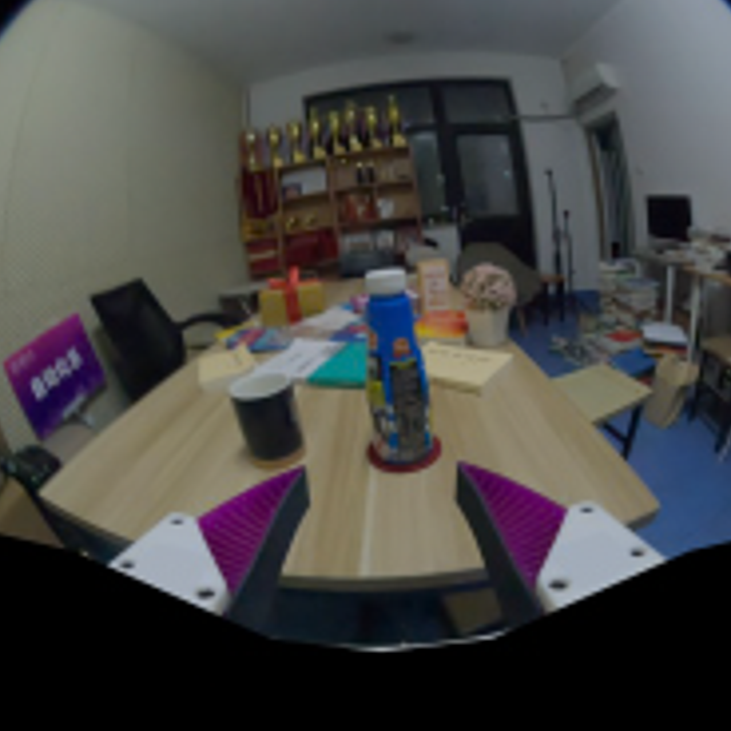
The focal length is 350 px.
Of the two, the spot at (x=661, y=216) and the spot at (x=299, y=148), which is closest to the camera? The spot at (x=661, y=216) is closer to the camera.
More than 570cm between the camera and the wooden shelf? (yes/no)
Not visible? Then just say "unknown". no
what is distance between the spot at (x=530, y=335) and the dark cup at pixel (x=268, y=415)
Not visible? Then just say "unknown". ~294cm
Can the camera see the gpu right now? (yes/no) no
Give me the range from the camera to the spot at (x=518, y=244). Roughly 337cm from the viewpoint.
